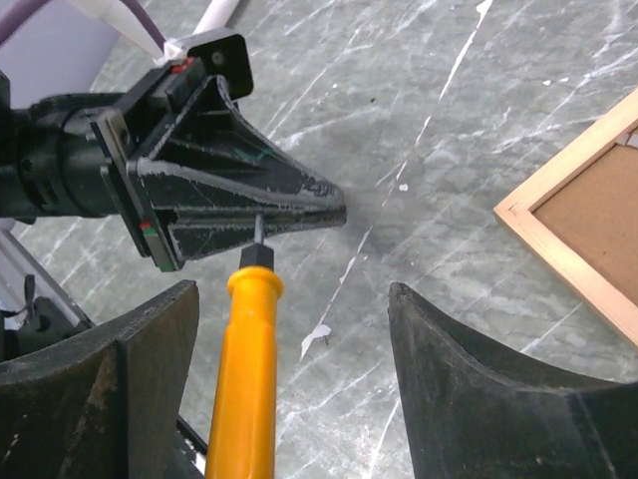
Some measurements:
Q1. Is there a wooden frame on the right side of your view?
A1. Yes, part of a light wooden frame is visible on the right.

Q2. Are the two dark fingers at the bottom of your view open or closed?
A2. They are open.

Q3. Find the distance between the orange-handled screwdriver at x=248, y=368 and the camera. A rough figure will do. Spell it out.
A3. four inches

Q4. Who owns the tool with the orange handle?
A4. I can't tell from the photo.

